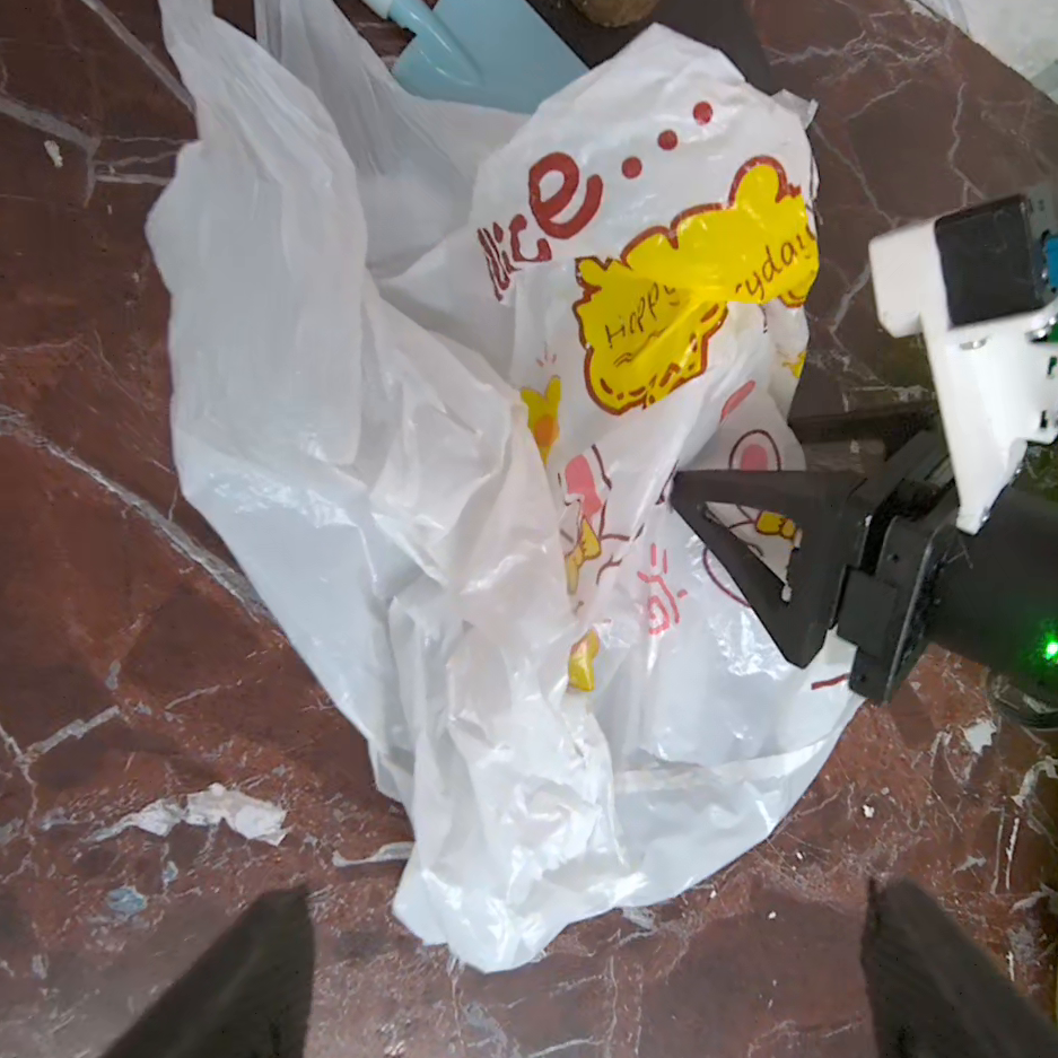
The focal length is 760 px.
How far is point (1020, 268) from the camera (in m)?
0.182
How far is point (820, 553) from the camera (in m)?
0.243
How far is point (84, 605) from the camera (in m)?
0.242
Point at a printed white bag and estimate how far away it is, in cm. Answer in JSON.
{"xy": [492, 309], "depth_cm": 23.7}
